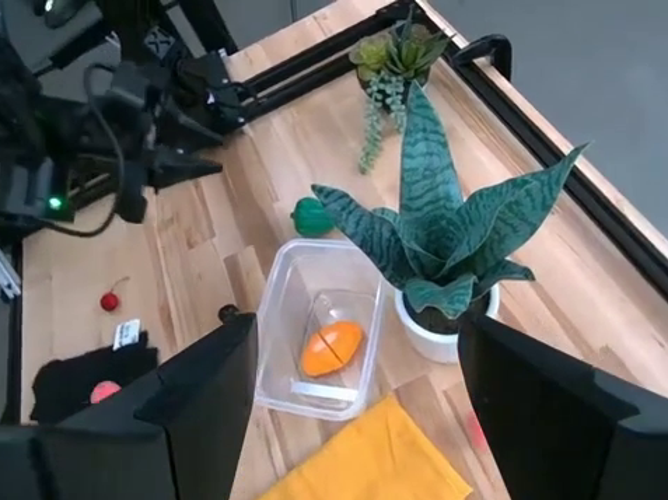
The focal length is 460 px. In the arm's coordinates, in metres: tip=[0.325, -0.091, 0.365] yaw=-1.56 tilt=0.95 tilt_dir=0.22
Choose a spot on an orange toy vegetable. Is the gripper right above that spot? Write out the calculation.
Orange toy vegetable: pixel (332, 345)
Going straight down, the gripper lands at: (450, 482)
Gap right in the image: about -0.101 m
Gap up in the image: about 0.131 m
Image right, in the arm's axes = (cos(yaw), sin(yaw)) = (cos(-1.56), sin(-1.56)) = (0.011, -1.000)
Image up, in the arm's axes = (-sin(yaw), cos(yaw)) = (1.000, 0.011)
Move = gap right * image right + gap up * image up = -0.101 * (0.011, -1.000) + 0.131 * (1.000, 0.011) = (0.130, 0.102) m
Target = tip + move = (0.325, -0.091) + (0.130, 0.102) = (0.455, 0.011) m
Length of the move = sqrt(0.130^2 + 0.102^2) = 0.165 m
Lined up (within 0.02 m)? 0.165 >= 0.02, so no
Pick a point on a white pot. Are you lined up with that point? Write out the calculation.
White pot: pixel (434, 345)
Going straight down, the gripper lands at: (450, 482)
Gap right in the image: about 0.004 m
Gap up in the image: about 0.111 m
Image right, in the arm's axes = (cos(yaw), sin(yaw)) = (cos(-1.56), sin(-1.56)) = (0.011, -1.000)
Image up, in the arm's axes = (-sin(yaw), cos(yaw)) = (1.000, 0.011)
Move = gap right * image right + gap up * image up = 0.004 * (0.011, -1.000) + 0.111 * (1.000, 0.011) = (0.111, -0.003) m
Target = tip + move = (0.325, -0.091) + (0.111, -0.003) = (0.436, -0.094) m
Length of the move = sqrt(0.111^2 + (-0.003)^2) = 0.111 m
Lined up (within 0.02 m)? 0.111 >= 0.02, so no
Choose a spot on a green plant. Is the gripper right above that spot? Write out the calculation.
Green plant: pixel (447, 261)
Going straight down, the gripper lands at: (450, 482)
Gap right in the image: about 0.026 m
Gap up in the image: about 0.138 m
Image right, in the arm's axes = (cos(yaw), sin(yaw)) = (cos(-1.56), sin(-1.56)) = (0.011, -1.000)
Image up, in the arm's axes = (-sin(yaw), cos(yaw)) = (1.000, 0.011)
Move = gap right * image right + gap up * image up = 0.026 * (0.011, -1.000) + 0.138 * (1.000, 0.011) = (0.138, -0.024) m
Target = tip + move = (0.325, -0.091) + (0.138, -0.024) = (0.463, -0.115) m
Length of the move = sqrt(0.138^2 + (-0.024)^2) = 0.140 m
Lined up (within 0.02 m)? 0.140 >= 0.02, so no
